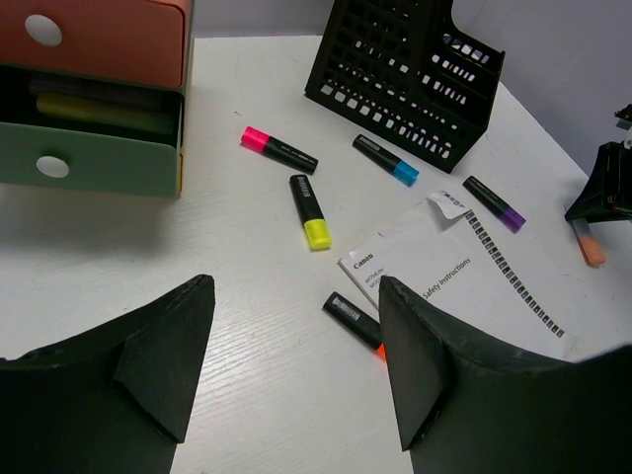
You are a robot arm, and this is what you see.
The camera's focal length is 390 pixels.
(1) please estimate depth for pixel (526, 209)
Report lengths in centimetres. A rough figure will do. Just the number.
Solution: 61
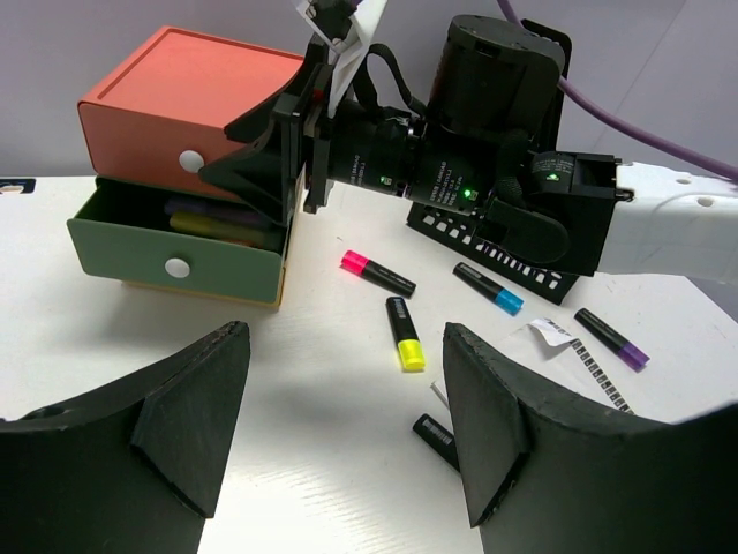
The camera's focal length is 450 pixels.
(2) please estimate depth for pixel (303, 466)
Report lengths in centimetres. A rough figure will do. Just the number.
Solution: 42
